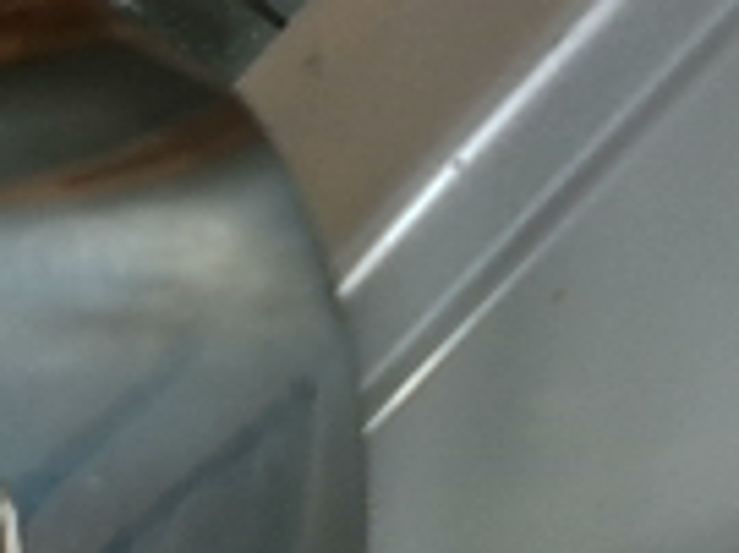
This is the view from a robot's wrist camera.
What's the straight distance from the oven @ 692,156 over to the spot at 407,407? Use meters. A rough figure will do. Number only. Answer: 0.03
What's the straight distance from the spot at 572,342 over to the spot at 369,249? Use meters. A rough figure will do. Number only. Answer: 0.02
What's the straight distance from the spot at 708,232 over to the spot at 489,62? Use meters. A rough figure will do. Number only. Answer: 0.02
